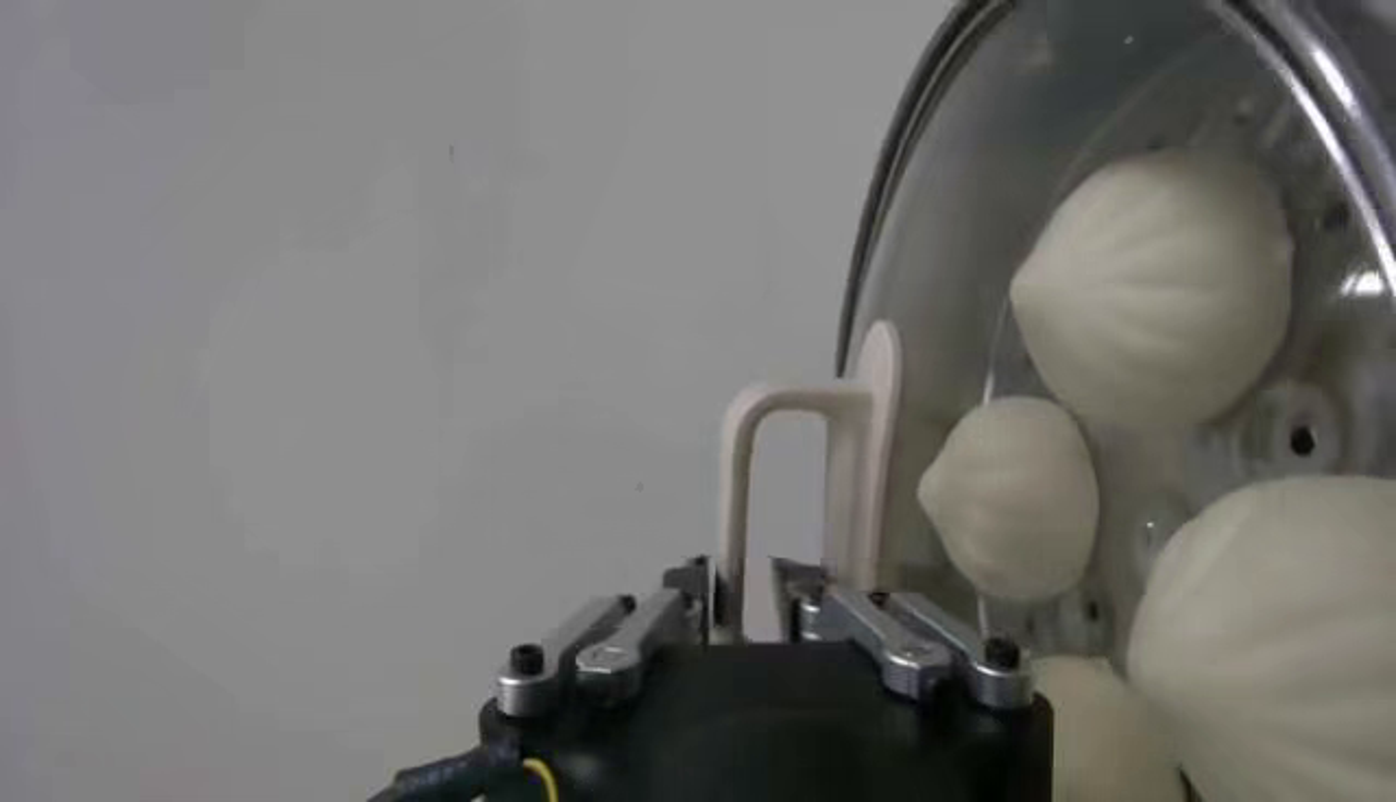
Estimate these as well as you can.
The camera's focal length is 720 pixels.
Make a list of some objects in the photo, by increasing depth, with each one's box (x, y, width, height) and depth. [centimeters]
white steamed bun: [1128, 477, 268, 325], 12.8 cm
white steamed bun: [1010, 150, 281, 277], 17.8 cm
white steamed bun: [1034, 656, 150, 146], 20.2 cm
white steamed bun: [918, 397, 179, 205], 24.5 cm

